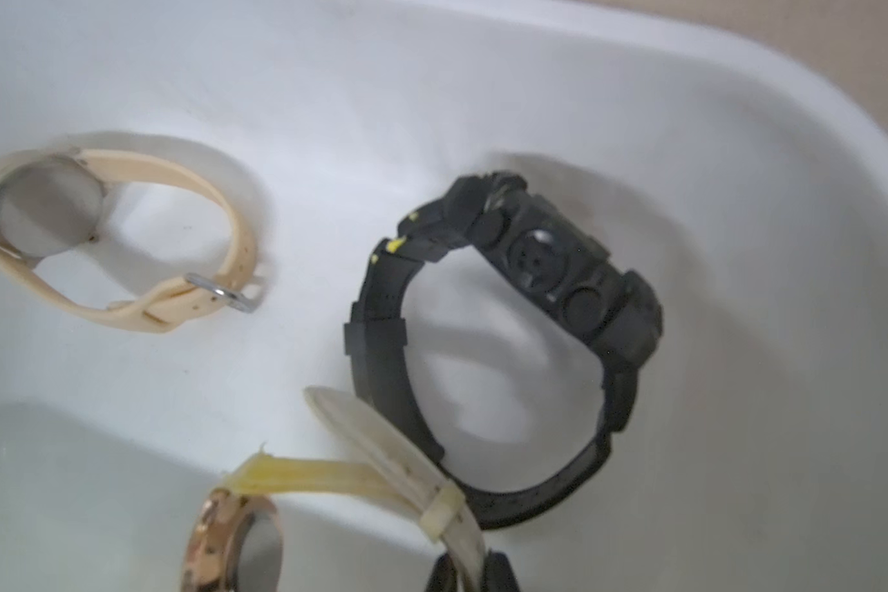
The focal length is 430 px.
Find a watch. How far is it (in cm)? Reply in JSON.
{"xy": [39, 203], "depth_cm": 13.7}
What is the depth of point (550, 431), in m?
0.134
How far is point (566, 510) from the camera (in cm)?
13.1
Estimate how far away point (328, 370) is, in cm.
14.3
